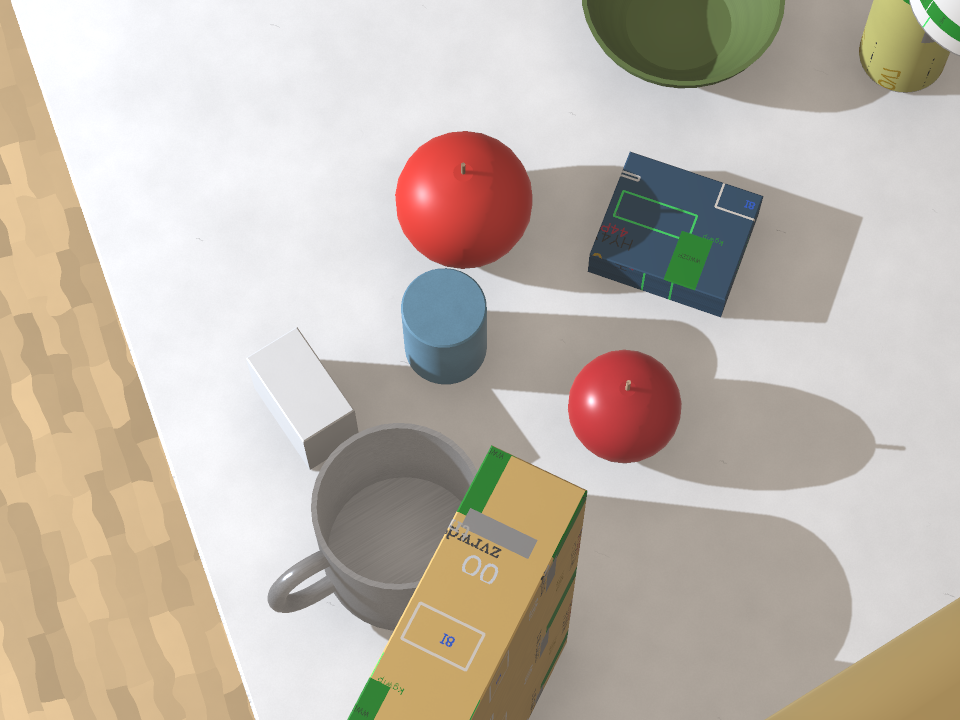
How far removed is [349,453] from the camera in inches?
47.04

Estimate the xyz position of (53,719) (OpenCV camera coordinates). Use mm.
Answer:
(-370, 312, 1930)

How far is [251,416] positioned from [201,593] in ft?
2.354

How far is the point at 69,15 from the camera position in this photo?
1.377 meters

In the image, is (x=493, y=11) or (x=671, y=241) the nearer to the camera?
(x=671, y=241)

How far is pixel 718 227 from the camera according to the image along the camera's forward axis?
1294 mm

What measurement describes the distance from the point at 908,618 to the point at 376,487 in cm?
30.7

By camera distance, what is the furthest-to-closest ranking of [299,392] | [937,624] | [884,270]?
[884,270] → [299,392] → [937,624]

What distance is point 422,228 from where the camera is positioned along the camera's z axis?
1265mm

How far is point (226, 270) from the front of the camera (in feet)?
4.316

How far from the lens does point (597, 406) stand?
48.30 inches

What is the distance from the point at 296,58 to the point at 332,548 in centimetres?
31.4

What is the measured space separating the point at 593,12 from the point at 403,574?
1.190 ft

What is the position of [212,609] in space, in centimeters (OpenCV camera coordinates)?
(-23.6, 22.0, 196.4)

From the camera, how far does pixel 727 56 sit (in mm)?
1356

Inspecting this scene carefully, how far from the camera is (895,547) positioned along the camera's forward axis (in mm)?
1254

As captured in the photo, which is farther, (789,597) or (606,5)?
(606,5)

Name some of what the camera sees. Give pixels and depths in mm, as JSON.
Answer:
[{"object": "cylinder", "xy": [444, 325], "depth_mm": 1237}, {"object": "mug", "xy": [378, 521], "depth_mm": 1256}]
